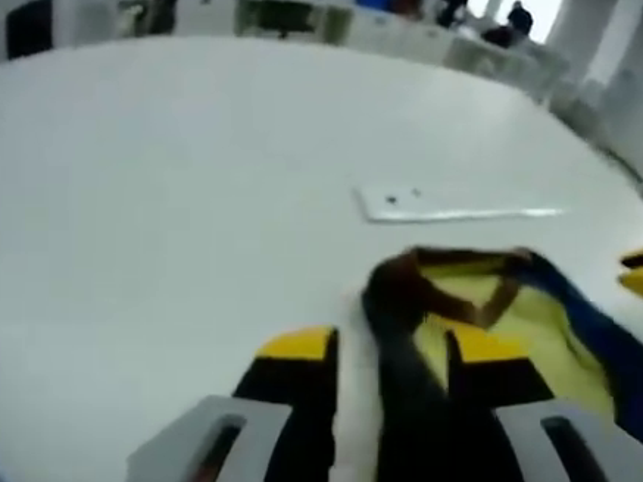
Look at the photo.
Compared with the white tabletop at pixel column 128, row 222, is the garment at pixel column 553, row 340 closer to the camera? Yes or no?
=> Yes
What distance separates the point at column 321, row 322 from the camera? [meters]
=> 0.210
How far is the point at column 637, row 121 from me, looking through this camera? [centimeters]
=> 246.9
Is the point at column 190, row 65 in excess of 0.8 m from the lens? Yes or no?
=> No
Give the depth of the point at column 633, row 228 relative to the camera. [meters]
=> 0.354
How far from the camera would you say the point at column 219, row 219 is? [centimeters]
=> 25.7
